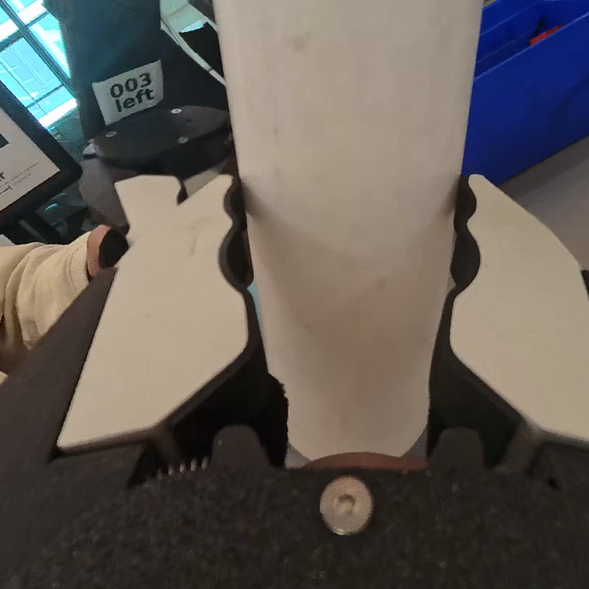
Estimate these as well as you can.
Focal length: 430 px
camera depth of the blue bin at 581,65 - 278 mm
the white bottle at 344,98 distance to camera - 87 mm
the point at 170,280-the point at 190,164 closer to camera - The point at 170,280
